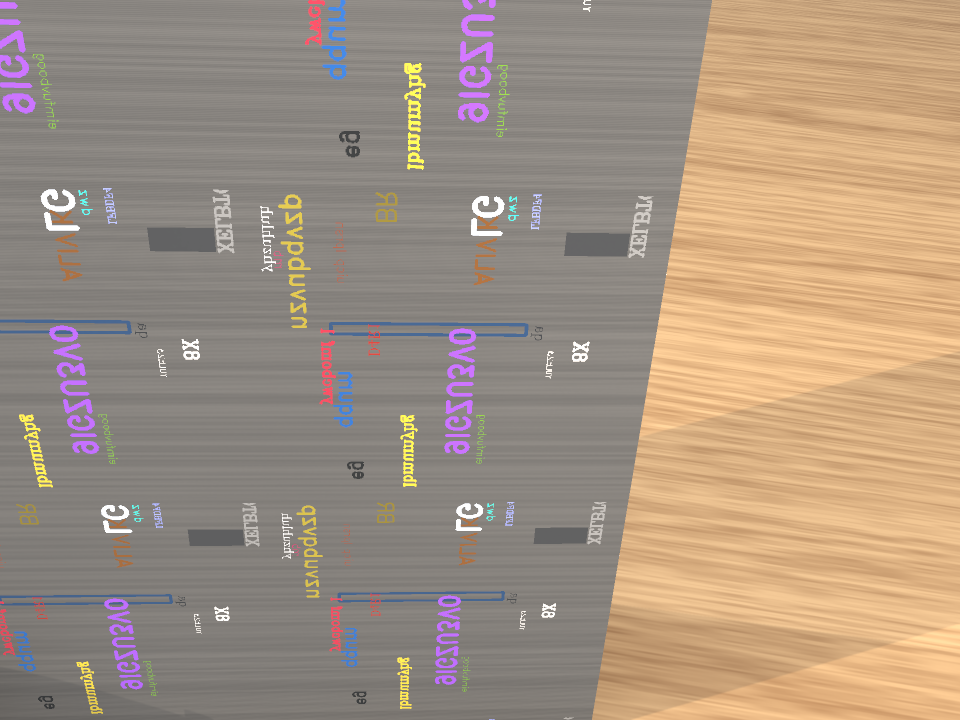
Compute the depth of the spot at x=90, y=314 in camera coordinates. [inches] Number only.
10.8
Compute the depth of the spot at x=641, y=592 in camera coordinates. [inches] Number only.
16.8
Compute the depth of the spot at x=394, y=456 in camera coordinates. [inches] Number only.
12.0
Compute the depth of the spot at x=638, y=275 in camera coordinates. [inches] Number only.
10.9
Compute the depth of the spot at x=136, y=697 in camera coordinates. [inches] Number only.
14.0
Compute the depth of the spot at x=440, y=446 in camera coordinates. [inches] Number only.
12.0
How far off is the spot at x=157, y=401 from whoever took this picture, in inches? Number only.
11.4
